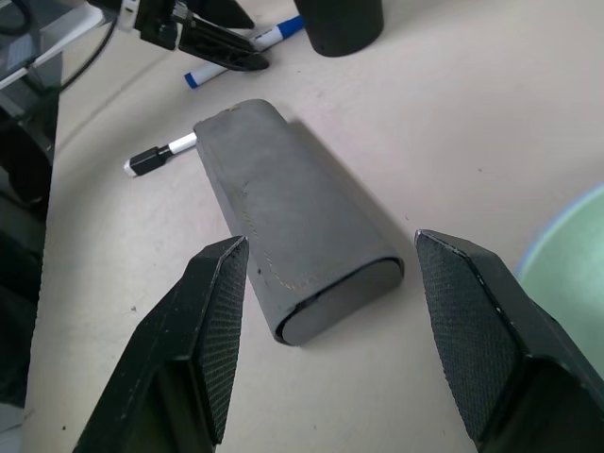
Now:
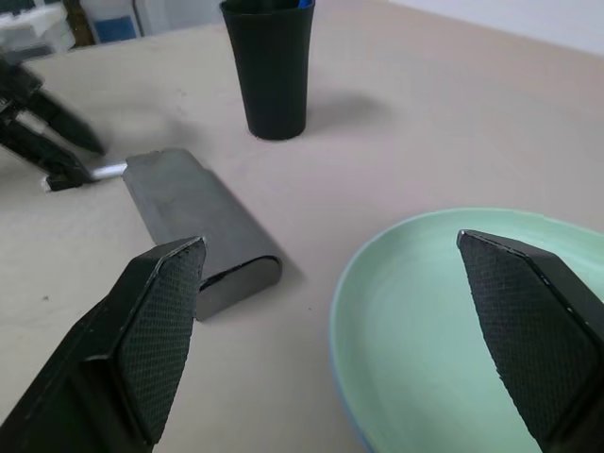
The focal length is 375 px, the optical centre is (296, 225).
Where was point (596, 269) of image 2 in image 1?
out of view
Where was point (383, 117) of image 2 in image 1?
out of view
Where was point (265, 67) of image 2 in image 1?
out of view
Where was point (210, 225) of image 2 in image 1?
[299, 210]
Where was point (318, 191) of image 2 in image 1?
[446, 130]
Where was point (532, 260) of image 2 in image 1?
on the gripper
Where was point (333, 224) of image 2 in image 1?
[474, 182]
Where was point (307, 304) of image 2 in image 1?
hidden
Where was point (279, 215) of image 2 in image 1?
[393, 176]
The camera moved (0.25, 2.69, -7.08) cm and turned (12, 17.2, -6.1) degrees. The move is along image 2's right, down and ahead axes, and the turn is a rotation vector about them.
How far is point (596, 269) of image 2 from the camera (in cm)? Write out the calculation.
Same point in image 1: out of view, so can't triangulate
Depth ≈ 21.6 cm
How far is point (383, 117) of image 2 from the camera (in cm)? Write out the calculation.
Same point in image 1: out of view, so can't triangulate
Depth ≈ 39.8 cm
